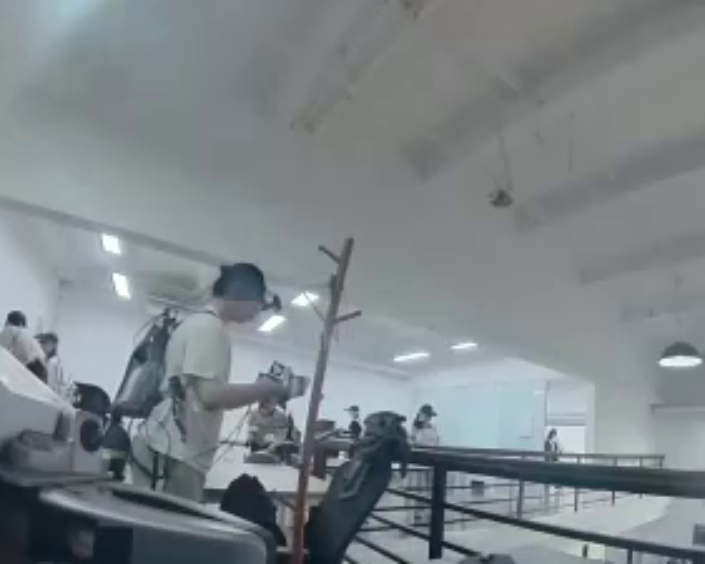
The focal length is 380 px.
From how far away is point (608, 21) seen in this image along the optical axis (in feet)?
7.208

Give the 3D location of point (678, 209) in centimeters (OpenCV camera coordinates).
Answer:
(368.4, -108.6, 342.5)

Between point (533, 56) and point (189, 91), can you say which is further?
point (189, 91)

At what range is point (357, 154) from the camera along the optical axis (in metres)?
4.180

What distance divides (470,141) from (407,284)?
1.841 meters

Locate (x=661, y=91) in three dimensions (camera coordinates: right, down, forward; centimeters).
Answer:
(242.7, -182.7, 247.6)

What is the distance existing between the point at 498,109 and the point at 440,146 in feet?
2.456

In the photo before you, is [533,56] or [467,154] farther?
[467,154]

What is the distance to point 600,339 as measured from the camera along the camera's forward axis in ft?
16.444

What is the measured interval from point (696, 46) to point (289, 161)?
374.0 cm

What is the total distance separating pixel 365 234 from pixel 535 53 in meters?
2.517

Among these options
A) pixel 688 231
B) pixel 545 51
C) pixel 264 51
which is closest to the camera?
pixel 545 51

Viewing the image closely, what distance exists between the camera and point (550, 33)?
8.149 ft

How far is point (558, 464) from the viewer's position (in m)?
1.147

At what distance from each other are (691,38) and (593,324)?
4315mm

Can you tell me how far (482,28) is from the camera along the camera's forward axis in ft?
8.669

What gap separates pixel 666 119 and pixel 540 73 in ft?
4.226

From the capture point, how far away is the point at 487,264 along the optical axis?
15.858 ft

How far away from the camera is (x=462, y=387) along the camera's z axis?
545.6cm

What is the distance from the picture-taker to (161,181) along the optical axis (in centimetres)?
384.4

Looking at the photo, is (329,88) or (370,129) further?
(370,129)

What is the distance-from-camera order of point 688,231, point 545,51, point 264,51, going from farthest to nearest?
point 688,231 → point 264,51 → point 545,51

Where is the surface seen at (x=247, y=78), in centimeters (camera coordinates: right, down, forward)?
(-97.7, -174.8, 337.7)
